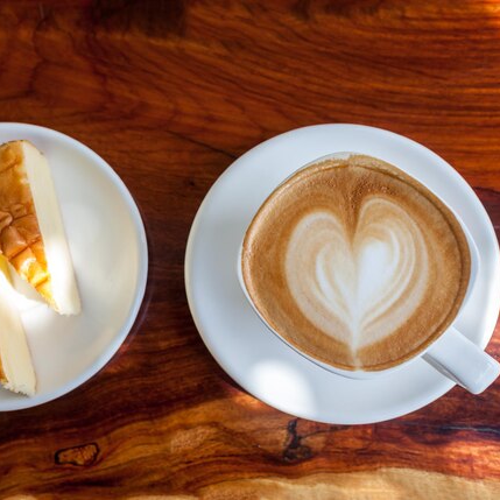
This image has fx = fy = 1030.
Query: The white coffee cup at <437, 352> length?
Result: 12.7 cm
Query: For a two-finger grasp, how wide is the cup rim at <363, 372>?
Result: 10.3 cm
